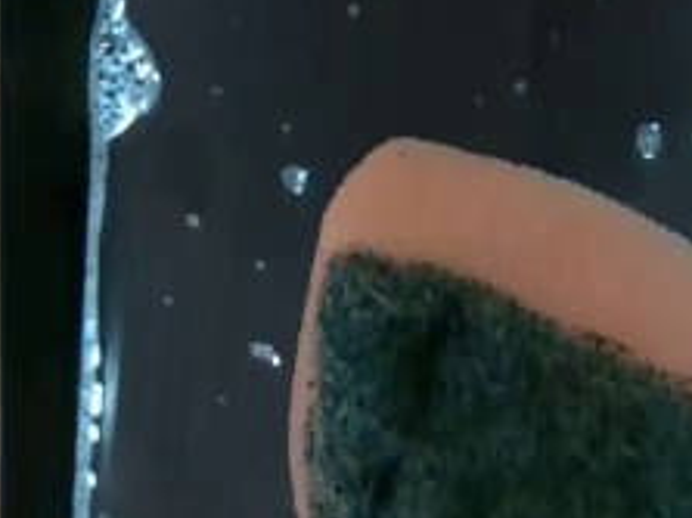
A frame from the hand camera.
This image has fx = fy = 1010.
Operator: Give me the direct distance from the sponge at (575, 457) to the black tray at (479, 1). Reply in plain English.
Robot: Looks like 166 millimetres.
Operator: Which one is deeper in the image, the black tray at (479, 1) or the sponge at (575, 457)? Reply in plain English.
Robot: Probably the black tray.
Operator: What's the length of the vector from the point at (190, 494) to the point at (169, 494)? Reply in plain English.
Robot: 7 millimetres or so.
Operator: How far is the point at (224, 113) from me, looking through this camera? Reply in plain English.
Robot: It's about 254 millimetres away.
Operator: Give the 3D distance separating the point at (265, 113) and the point at (48, 389). Reply in plain English.
Robot: About 98 millimetres apart.
Operator: Is the separation between the point at (32, 358) and the camera under 700 millimetres?
Robot: yes
Operator: Calculate the distance from the point at (224, 113) to the point at (32, 358). Reply in plain English.
Robot: roughly 82 millimetres
